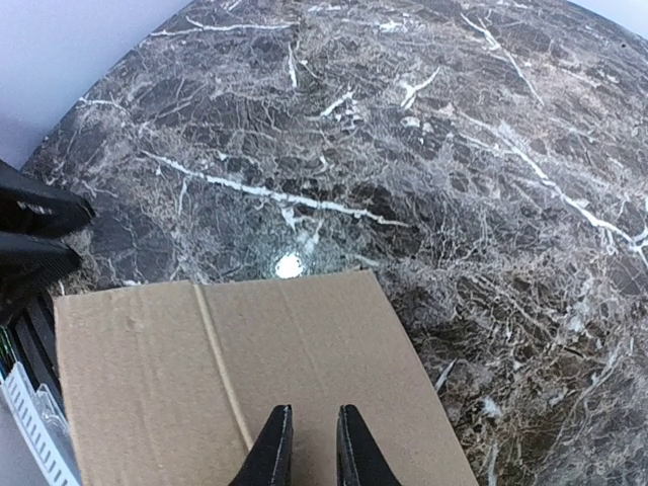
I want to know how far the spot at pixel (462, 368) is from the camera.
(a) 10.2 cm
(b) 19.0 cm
b
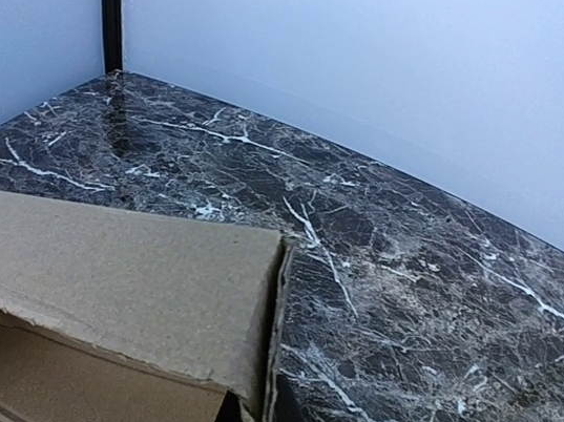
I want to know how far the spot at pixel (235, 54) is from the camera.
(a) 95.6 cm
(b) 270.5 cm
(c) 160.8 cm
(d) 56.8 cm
d
